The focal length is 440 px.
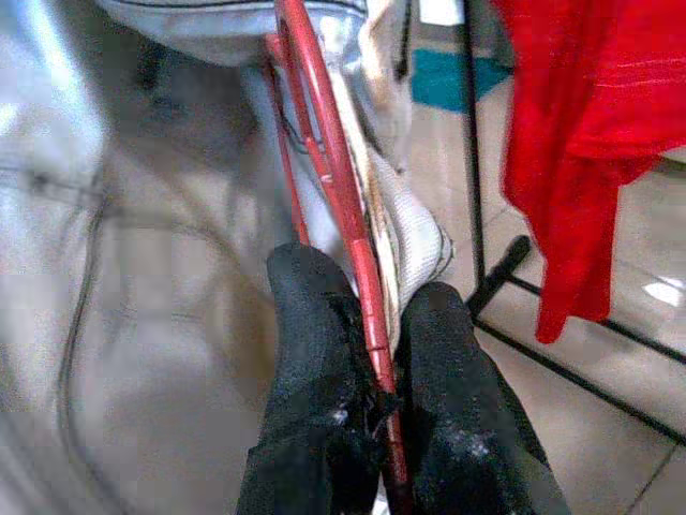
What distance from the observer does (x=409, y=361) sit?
68 millimetres

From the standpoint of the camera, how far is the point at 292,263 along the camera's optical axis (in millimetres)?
82

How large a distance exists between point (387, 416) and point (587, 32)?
43.7 cm

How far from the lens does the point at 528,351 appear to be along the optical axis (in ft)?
2.797

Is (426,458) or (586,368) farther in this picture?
(586,368)

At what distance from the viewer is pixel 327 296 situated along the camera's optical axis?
7.2 centimetres

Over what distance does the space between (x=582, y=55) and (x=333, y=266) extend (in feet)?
1.392

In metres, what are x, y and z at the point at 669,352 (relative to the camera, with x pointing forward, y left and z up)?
(0.794, -0.599, -0.183)

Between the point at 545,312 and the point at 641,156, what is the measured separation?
33.5cm

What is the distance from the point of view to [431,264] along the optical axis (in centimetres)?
8.5

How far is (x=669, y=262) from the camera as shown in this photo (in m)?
0.904

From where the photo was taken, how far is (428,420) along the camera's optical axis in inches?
2.36

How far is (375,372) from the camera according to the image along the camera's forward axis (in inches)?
2.56

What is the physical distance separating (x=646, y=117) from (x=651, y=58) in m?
0.048

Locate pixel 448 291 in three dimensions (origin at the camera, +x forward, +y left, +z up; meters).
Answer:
(0.083, -0.020, -0.007)

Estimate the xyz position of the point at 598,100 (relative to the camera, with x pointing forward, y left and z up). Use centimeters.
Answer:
(36.4, -21.5, 12.9)

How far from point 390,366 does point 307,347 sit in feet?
0.043

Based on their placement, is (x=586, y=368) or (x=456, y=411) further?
(x=586, y=368)

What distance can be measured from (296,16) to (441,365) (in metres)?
0.056

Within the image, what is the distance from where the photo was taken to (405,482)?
2.45 inches
